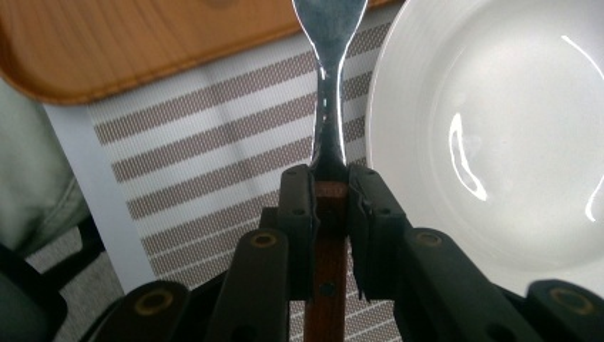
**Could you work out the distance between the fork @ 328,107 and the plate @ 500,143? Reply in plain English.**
14.0 cm or so.

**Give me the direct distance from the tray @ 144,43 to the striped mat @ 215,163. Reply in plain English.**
About 7.4 cm, straight-line.

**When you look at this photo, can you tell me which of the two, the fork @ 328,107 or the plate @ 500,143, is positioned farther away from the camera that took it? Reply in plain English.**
The plate, I'd say.

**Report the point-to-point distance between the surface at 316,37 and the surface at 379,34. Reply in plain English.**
That's roughly 10.4 cm.

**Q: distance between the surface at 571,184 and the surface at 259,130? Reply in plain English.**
Close to 18.6 cm.

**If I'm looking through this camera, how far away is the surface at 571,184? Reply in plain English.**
Somewhere near 18.2 cm.

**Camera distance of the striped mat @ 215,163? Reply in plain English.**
I'd estimate 17.6 cm.

